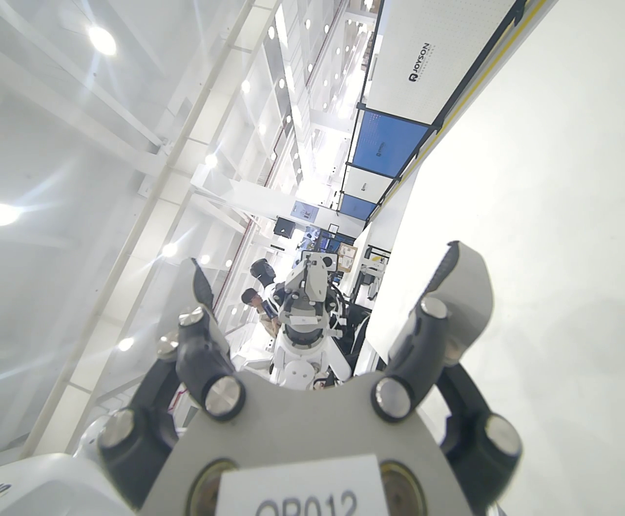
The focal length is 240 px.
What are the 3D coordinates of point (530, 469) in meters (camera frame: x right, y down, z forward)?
(0.146, 0.153, 0.148)

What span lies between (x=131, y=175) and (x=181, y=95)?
268.6cm

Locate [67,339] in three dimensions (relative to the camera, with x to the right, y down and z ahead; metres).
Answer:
(-5.899, 2.220, 5.086)

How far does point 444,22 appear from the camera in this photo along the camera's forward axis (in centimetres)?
188.1

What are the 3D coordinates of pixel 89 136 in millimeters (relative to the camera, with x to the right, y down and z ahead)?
(-4545, -2198, 4330)

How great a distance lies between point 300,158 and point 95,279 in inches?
297.11

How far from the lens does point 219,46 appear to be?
6.327m

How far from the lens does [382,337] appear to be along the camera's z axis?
1.770ft

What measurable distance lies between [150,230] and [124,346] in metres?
3.206

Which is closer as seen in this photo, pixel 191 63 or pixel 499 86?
pixel 499 86

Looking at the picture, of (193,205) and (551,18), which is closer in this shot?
(551,18)

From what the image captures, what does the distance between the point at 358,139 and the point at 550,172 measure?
3659 mm

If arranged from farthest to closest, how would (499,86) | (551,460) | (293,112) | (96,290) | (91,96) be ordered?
(293,112), (96,290), (91,96), (499,86), (551,460)

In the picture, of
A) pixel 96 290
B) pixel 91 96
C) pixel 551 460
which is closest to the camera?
pixel 551 460

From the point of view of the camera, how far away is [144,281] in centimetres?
568.9

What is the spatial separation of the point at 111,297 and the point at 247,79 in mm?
7284

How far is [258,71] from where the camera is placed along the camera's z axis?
7.010 m

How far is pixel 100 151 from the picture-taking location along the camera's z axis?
181.08 inches

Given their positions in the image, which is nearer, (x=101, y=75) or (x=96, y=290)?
(x=101, y=75)

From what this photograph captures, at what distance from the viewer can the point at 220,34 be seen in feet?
20.878

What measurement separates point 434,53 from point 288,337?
2.908 meters

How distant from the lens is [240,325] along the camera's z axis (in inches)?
353.57

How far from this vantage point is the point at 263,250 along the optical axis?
28.801 ft
